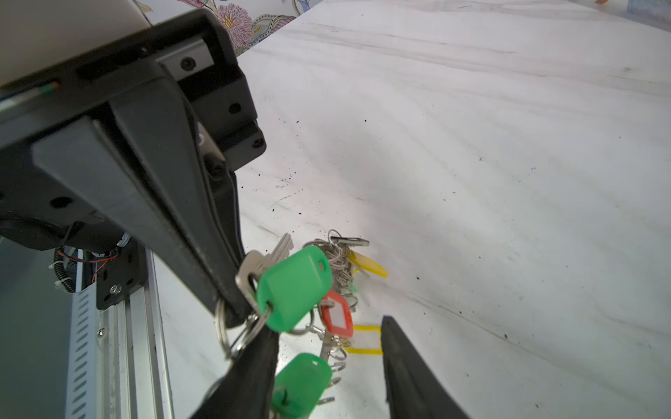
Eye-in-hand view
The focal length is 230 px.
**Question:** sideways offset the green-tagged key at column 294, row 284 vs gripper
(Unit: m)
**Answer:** My estimate is 0.011 m to the left.

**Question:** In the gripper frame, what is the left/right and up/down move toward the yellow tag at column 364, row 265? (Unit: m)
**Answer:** It's 0.044 m to the right and 0.087 m down in the gripper's frame.

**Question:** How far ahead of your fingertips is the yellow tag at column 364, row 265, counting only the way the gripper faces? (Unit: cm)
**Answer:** Roughly 13.3 cm ahead of the tips.

